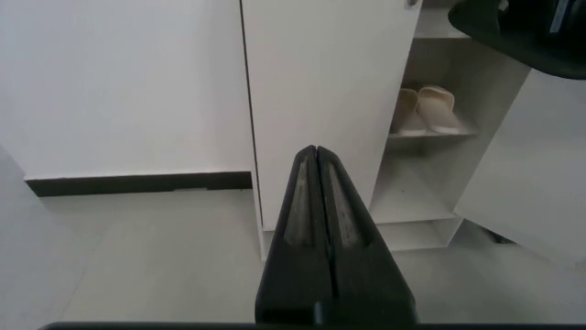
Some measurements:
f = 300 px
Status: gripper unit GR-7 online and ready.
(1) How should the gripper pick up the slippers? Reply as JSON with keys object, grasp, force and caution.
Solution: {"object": "beige slippers", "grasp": "pinch one slipper at a time by its edge", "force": "light", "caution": "avoid hitting the cabinet sides, shelf or open door"}
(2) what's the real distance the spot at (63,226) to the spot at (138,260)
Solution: 26.3 cm
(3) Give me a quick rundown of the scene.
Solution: A white cabinet stands against a white wall with a dark baseboard, over a pale floor. Its right side is open, showing shelves with a pair of beige slippers on one of them. Dark gripper fingers reach in from the bottom of the frame, and a dark object hangs into the top right corner.
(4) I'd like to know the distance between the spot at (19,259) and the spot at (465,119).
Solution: 110.0 cm
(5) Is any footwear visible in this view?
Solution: Yes, on a shelf.
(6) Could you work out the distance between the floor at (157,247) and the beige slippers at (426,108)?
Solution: 73.0 cm
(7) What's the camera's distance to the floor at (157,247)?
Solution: 76.9 cm
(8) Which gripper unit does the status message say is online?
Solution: GR-7
